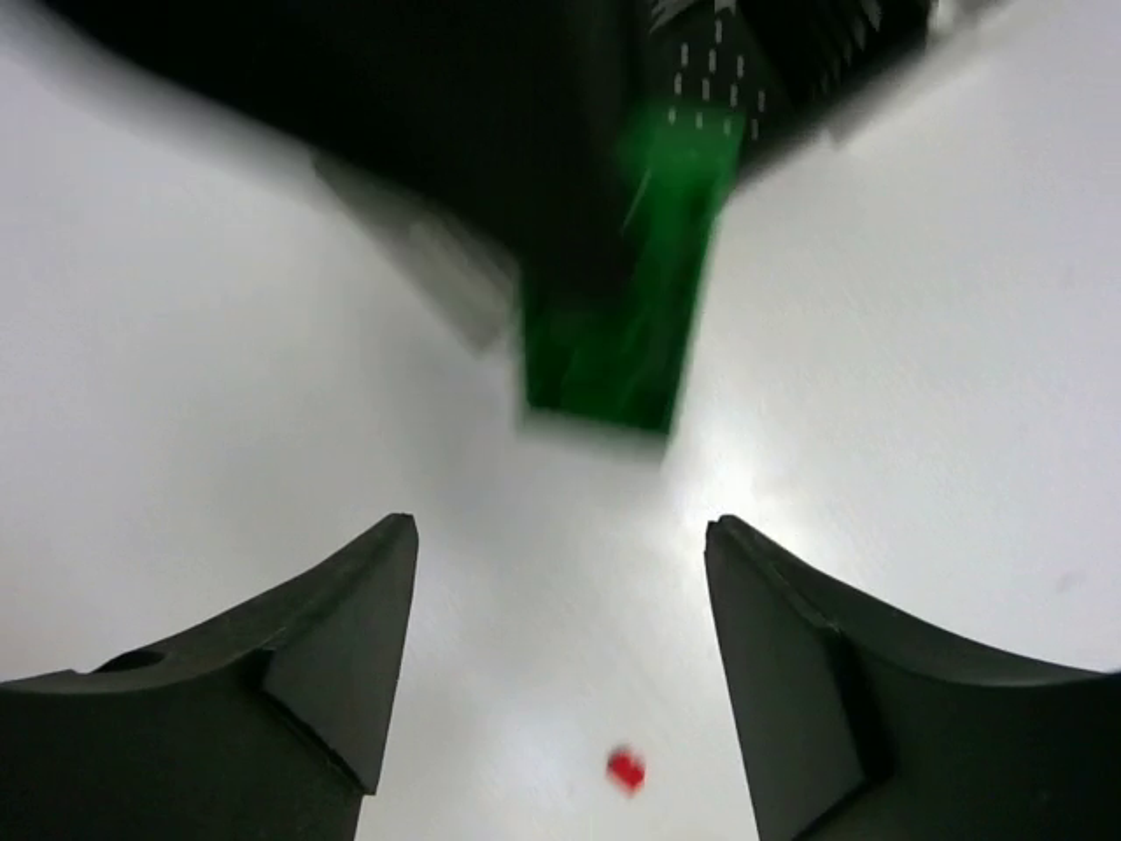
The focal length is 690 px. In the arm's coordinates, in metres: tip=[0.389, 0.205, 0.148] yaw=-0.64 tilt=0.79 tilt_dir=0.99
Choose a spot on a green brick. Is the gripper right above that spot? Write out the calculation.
Green brick: pixel (601, 367)
Where the gripper would land: (585, 454)
Offset right in the image: about 0.009 m
Offset up in the image: about 0.034 m
Image right, in the arm's axes = (cos(yaw), sin(yaw)) = (cos(-0.64), sin(-0.64)) = (0.802, -0.597)
Image up, in the arm's axes = (-sin(yaw), cos(yaw)) = (0.597, 0.802)
Move = offset right * image right + offset up * image up = 0.009 * (0.802, -0.597) + 0.034 * (0.597, 0.802) = (0.028, 0.022) m
Target = tip + move = (0.389, 0.205) + (0.028, 0.022) = (0.417, 0.227) m
Length of the move = sqrt(0.028^2 + 0.022^2) = 0.036 m
Lined up (within 0.02 m)? 0.036 >= 0.02, so no
